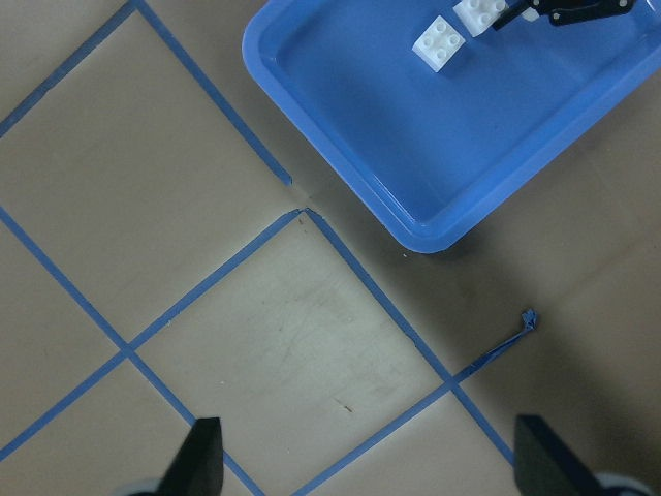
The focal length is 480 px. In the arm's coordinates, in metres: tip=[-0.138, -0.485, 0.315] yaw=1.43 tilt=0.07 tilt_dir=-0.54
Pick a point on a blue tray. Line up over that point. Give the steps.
Blue tray: pixel (432, 149)
Where the gripper would land: (354, 253)
Offset right in the image ≈ 0.074 m
Offset up in the image ≈ 0.100 m
Image right, in the arm's axes = (cos(yaw), sin(yaw)) = (cos(1.43), sin(1.43)) = (0.140, 0.990)
Image up, in the arm's axes = (-sin(yaw), cos(yaw)) = (-0.990, 0.140)
Move = offset right × image right + offset up × image up = 0.074 × (0.140, 0.990) + 0.100 × (-0.990, 0.140) = (-0.089, 0.087) m
Goal = tip + move = (-0.138, -0.485) + (-0.089, 0.087) = (-0.227, -0.398) m
Length of the move = √((-0.089)² + 0.087²) = 0.124 m
Already lined up (within 0.02 m)? 0.124 ≥ 0.02, so no
